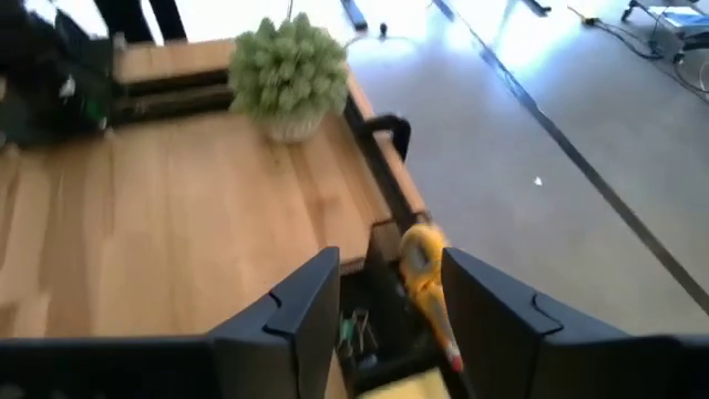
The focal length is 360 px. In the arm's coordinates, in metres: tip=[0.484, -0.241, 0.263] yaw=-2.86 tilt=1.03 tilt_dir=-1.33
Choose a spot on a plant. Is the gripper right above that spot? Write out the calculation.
Plant: pixel (286, 68)
Spot straight below the gripper: below the picture
Offset right in the picture ≈ -0.085 m
Offset up in the picture ≈ 0.299 m
Picture right, in the arm's axes = (cos(yaw), sin(yaw)) = (cos(-2.86), sin(-2.86)) = (-0.961, -0.278)
Picture up, in the arm's axes = (-sin(yaw), cos(yaw)) = (0.278, -0.961)
Move = offset right × picture right + offset up × picture up = -0.085 × (-0.961, -0.278) + 0.299 × (0.278, -0.961) = (0.165, -0.264) m
Target = tip + move = (0.484, -0.241) + (0.165, -0.264) = (0.649, -0.505) m
Length of the move = √(0.165² + (-0.264)²) = 0.311 m
Lined up (within 0.02 m)? 0.311 ≥ 0.02, so no
